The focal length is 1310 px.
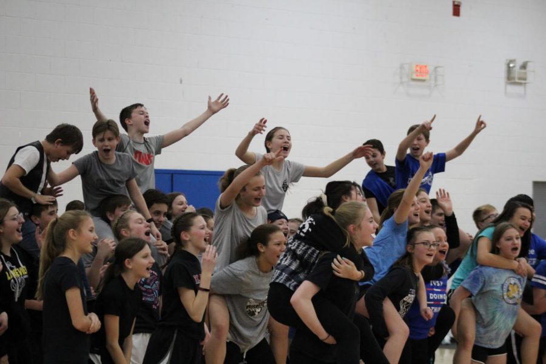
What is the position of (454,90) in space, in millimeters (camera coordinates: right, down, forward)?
(2575, -1307, 18656)

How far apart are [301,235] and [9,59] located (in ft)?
23.7

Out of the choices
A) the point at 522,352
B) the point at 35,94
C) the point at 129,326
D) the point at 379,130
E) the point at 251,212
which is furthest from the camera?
the point at 379,130

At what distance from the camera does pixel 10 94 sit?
14000 mm

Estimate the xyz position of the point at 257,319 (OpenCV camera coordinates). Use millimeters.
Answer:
(-108, 956, 9133)

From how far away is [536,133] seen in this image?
64.0 ft

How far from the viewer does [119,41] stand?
588 inches

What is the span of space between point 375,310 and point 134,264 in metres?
2.09

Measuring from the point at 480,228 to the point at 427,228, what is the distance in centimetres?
379

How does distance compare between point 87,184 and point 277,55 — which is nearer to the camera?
point 87,184

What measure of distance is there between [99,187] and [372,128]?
7823mm

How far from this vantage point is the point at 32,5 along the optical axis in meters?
14.2

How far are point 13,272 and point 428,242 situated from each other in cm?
309

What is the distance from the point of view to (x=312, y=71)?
1697cm

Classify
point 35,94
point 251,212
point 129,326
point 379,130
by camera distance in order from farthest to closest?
1. point 379,130
2. point 35,94
3. point 251,212
4. point 129,326

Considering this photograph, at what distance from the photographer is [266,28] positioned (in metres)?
16.5

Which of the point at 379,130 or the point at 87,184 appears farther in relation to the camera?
the point at 379,130

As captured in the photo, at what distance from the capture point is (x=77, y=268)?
7.12 meters

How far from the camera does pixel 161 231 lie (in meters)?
11.2

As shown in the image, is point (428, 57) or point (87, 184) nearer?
point (87, 184)

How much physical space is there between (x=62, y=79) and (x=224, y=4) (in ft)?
8.59

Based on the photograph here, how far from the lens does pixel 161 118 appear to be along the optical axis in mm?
15273

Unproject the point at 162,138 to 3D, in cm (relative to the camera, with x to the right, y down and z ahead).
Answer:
(-102, -41, 1219)
